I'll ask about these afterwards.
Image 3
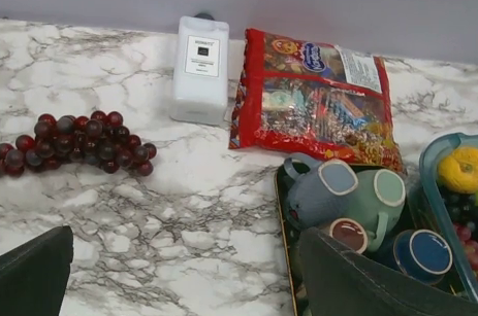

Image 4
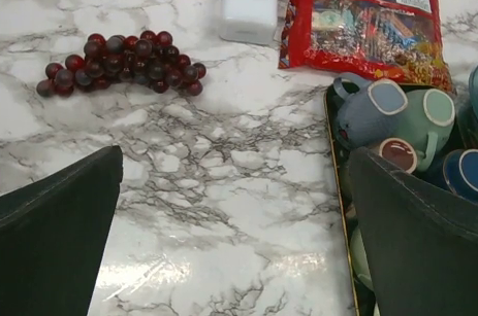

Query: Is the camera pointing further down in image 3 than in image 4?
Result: No.
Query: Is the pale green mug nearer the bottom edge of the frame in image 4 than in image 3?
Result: No.
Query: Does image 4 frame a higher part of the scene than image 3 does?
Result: No.
